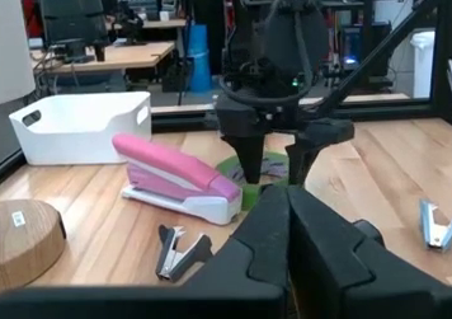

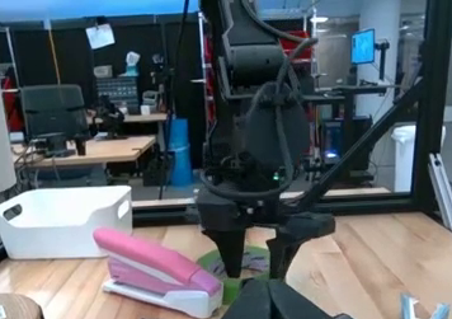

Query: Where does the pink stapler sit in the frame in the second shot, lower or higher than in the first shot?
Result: lower
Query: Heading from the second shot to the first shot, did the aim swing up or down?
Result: down
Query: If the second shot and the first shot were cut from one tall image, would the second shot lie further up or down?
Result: up
